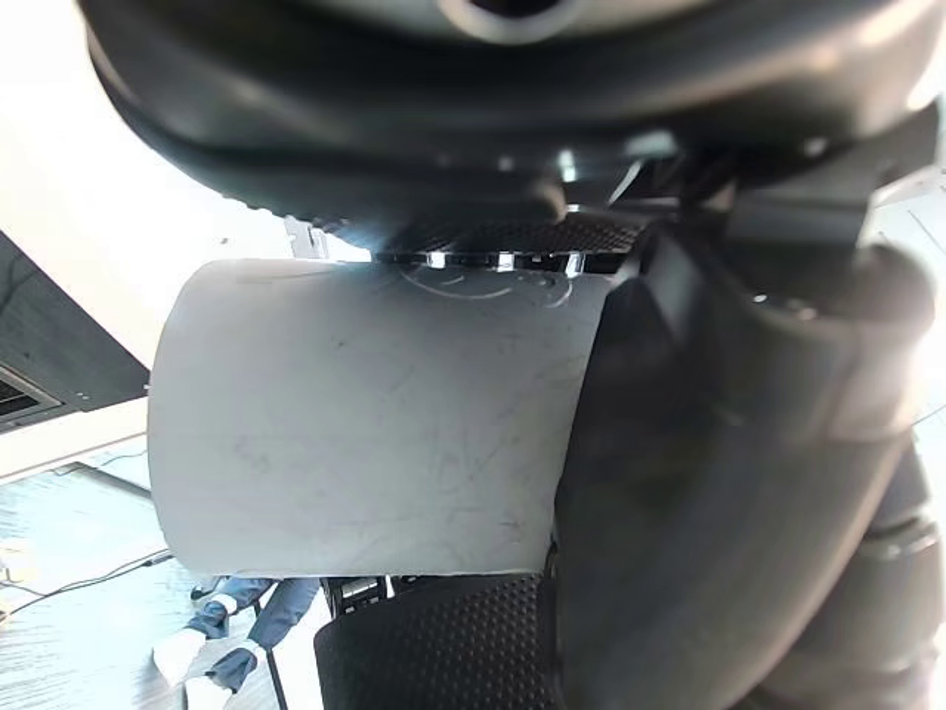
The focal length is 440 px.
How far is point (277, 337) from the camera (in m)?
0.079
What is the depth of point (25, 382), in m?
0.388
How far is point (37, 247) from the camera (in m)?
0.251
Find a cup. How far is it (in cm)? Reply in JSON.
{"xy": [355, 429], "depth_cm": 7.5}
